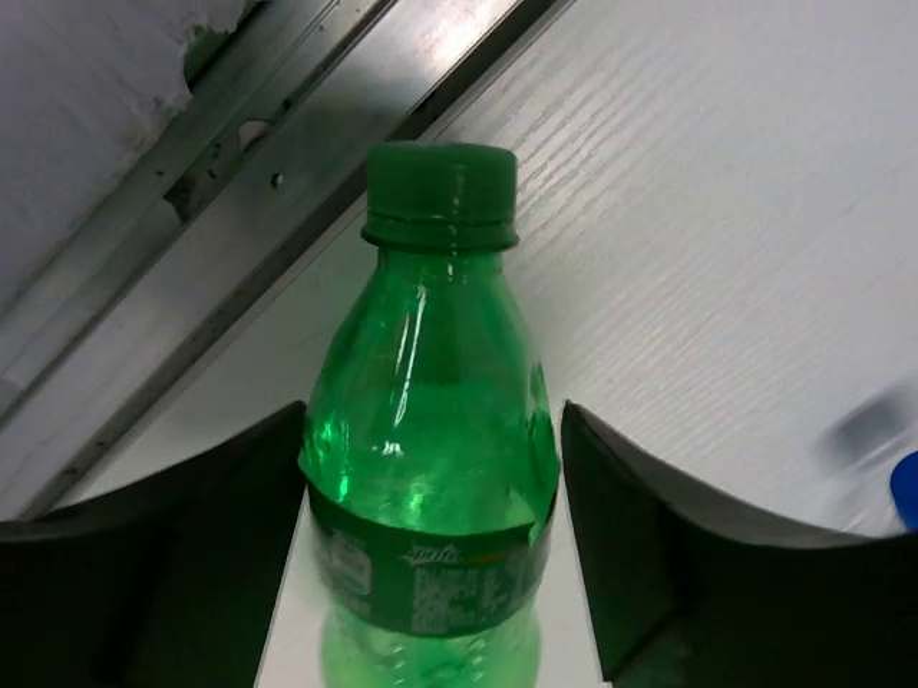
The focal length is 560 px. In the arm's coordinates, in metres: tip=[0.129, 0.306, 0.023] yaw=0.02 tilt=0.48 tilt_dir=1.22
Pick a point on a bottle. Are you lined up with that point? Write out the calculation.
Bottle: pixel (428, 459)
Going straight down, the gripper lands at: (435, 415)
Offset right in the image ≈ -0.008 m
Offset up in the image ≈ 0.015 m (measured in the arm's xy plane; from this camera angle, the point appears below the landing spot)
Image right, in the arm's axes = (cos(yaw), sin(yaw)) = (cos(0.02), sin(0.02)) = (1.000, 0.020)
Image up, in the arm's axes = (-sin(yaw), cos(yaw)) = (-0.020, 1.000)
Move = offset right × image right + offset up × image up = -0.008 × (1.000, 0.020) + 0.015 × (-0.020, 1.000) = (-0.008, 0.015) m
Goal = tip + move = (0.129, 0.306) + (-0.008, 0.015) = (0.121, 0.321) m
Distance to move = √((-0.008)² + 0.015²) = 0.017 m
Lined up (within 0.02 m)? 0.017 < 0.02, so yes
